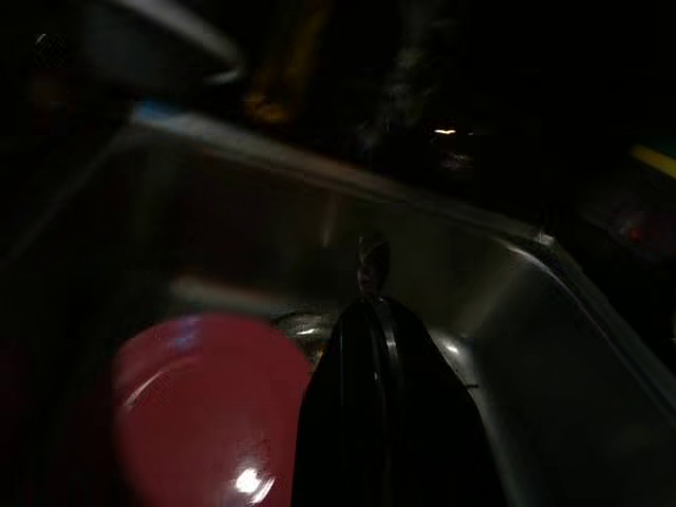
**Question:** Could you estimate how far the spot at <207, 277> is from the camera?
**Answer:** The camera is 45.9cm from the spot at <207, 277>.

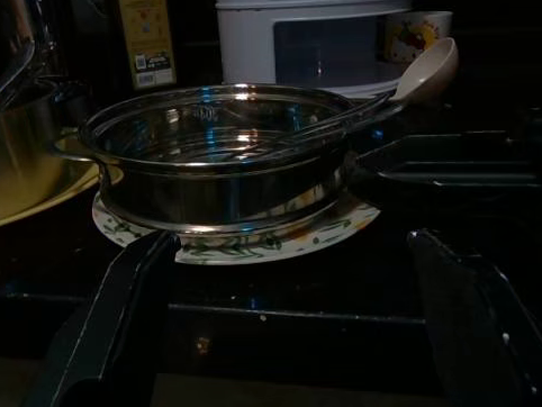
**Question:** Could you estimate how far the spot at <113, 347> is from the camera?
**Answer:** The camera is 6.9cm from the spot at <113, 347>.

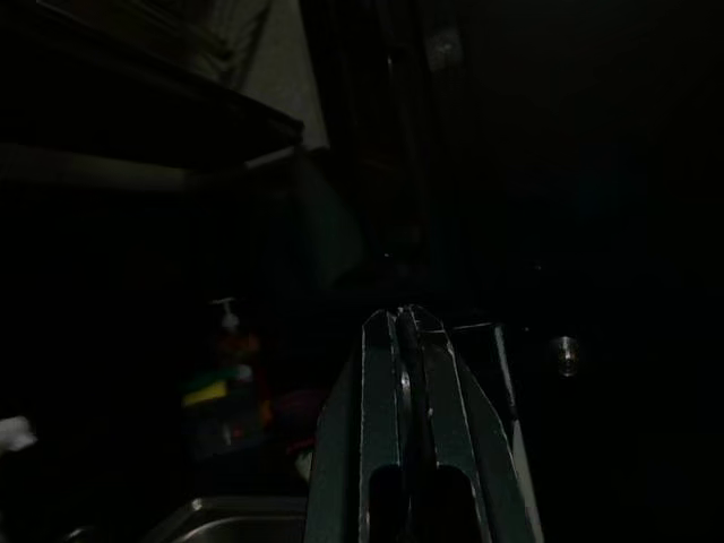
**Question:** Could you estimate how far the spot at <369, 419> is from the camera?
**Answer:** The camera is 7.5cm from the spot at <369, 419>.

